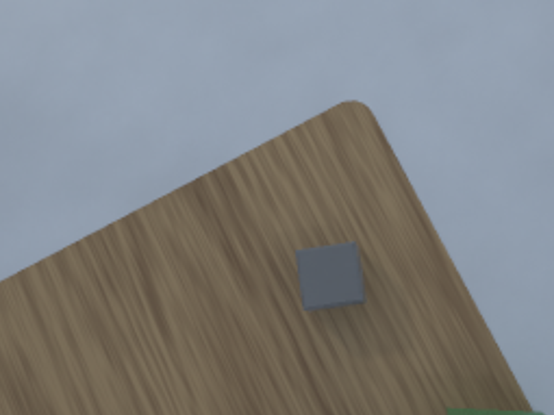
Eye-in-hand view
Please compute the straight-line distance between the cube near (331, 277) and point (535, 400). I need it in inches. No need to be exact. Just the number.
5
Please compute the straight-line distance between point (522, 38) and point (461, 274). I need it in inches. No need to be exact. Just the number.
5
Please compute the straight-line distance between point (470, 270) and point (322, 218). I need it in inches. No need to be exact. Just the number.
3
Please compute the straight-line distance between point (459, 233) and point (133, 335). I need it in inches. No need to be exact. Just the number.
7
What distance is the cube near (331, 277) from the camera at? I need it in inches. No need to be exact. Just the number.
14
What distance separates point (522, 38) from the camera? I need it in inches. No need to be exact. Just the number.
16
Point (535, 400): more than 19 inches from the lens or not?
No
